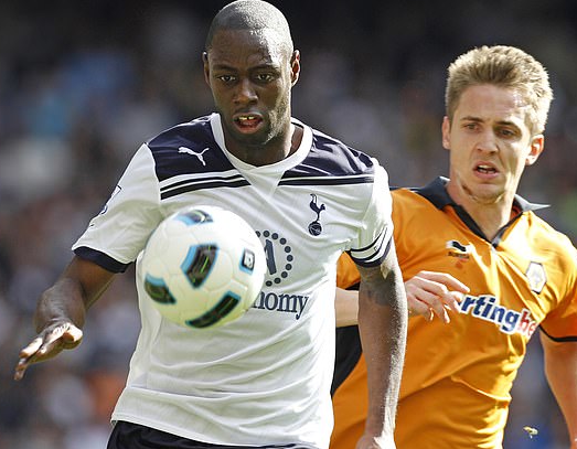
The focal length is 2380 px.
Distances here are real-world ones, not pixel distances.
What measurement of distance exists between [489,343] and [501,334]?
0.07 metres

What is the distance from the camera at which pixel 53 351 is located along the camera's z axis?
729 cm

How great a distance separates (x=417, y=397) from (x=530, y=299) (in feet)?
2.68

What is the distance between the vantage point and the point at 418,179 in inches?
1041

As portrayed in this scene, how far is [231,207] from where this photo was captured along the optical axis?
8.28m

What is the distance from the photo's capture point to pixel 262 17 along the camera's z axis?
825 centimetres

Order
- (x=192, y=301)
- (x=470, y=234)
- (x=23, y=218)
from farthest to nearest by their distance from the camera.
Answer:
(x=23, y=218), (x=470, y=234), (x=192, y=301)

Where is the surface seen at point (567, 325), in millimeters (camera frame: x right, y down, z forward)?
(1341, 487, 11438)

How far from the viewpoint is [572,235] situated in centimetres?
2547

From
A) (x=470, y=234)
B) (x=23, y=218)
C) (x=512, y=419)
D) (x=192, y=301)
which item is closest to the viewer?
(x=192, y=301)

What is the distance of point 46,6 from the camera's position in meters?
30.6

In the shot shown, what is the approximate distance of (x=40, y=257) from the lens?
2492 centimetres

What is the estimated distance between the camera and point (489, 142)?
10.8 meters

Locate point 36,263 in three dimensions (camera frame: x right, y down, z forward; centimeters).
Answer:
(-261, 40, 2477)

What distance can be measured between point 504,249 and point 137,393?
307 cm

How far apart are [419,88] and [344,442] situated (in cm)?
1899

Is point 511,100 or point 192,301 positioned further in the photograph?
point 511,100

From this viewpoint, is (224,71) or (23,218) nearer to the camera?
(224,71)

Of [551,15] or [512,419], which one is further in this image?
[551,15]

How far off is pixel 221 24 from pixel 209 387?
1246 mm

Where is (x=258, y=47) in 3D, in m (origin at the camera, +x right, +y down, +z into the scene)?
(-0.10, -0.60, 8.13)

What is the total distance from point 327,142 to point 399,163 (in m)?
18.2

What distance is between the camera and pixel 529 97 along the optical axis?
1112 centimetres
